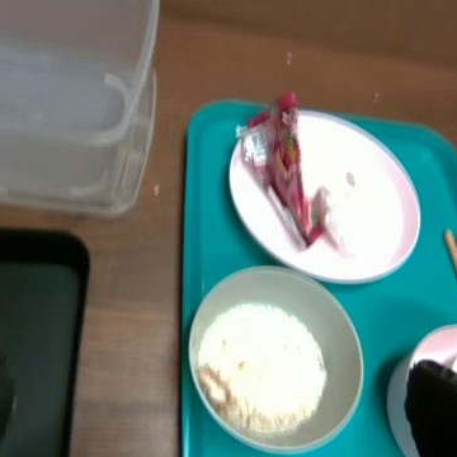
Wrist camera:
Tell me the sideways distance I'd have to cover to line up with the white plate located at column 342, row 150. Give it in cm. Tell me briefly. Just about 13.3 centimetres to the right.
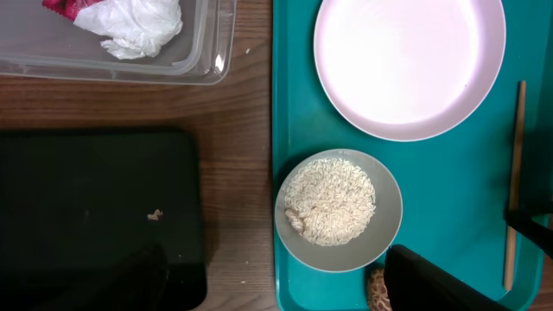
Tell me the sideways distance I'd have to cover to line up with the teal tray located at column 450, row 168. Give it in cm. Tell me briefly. Just about 19.2 centimetres to the right.
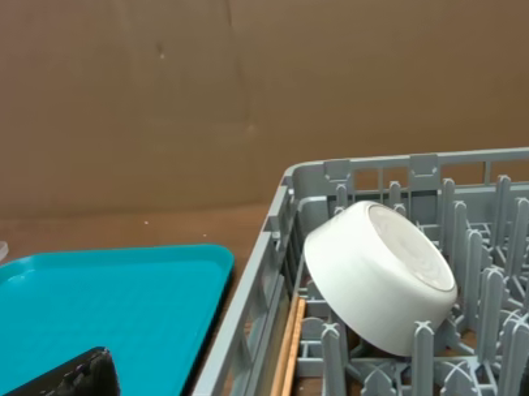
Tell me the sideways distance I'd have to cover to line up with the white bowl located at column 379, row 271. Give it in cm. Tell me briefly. Just about 3.8 centimetres to the right.
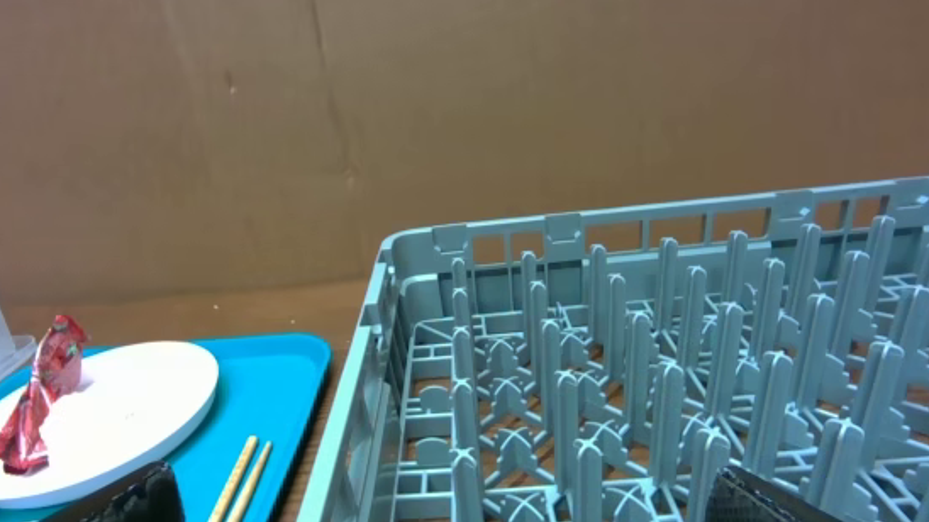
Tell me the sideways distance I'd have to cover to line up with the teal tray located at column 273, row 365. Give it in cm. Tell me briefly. Just about 15.1 centimetres to the left.
